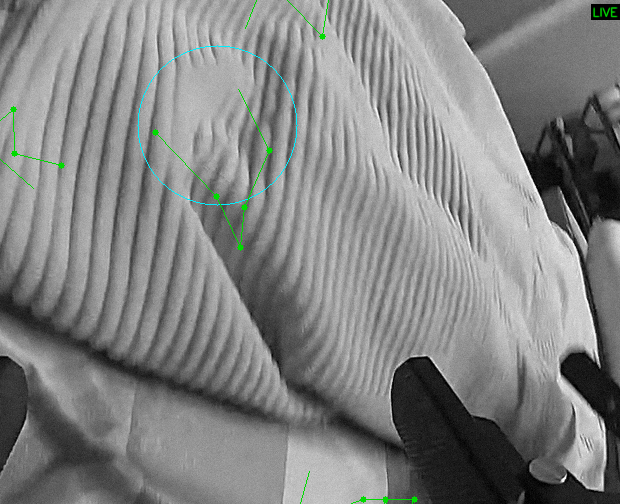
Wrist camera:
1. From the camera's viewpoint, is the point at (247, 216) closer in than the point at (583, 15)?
Yep.
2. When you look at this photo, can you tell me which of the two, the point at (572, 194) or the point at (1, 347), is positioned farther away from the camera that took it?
Of the point at (572, 194) and the point at (1, 347), the camera is farther from the point at (572, 194).
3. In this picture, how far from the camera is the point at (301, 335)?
The range from the camera to the point at (301, 335) is 15 cm.
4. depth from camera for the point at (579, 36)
Seen from the camera, the point at (579, 36) lies at a depth of 189 cm.
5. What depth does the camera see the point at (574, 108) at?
The image puts the point at (574, 108) at a depth of 179 cm.
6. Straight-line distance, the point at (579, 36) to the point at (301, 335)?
The point at (579, 36) and the point at (301, 335) are 225 cm apart.
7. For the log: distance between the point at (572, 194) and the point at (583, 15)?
From the point at (572, 194) to the point at (583, 15) it is 101 cm.
